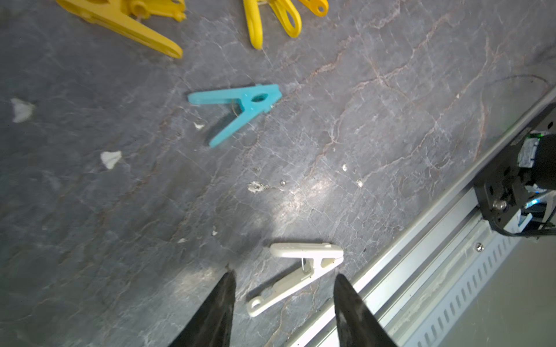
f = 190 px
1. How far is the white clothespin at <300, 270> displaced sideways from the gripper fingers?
1.4cm to the right
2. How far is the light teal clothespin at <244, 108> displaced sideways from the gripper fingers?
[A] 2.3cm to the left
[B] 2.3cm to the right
[A]
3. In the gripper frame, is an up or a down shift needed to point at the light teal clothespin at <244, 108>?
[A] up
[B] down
[A]
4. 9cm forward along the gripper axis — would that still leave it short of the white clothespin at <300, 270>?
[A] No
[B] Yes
[A]
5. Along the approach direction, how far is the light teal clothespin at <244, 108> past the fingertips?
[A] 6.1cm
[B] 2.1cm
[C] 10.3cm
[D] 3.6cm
[A]
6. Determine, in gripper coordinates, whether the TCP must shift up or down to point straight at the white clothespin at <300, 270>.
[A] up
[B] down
[B]
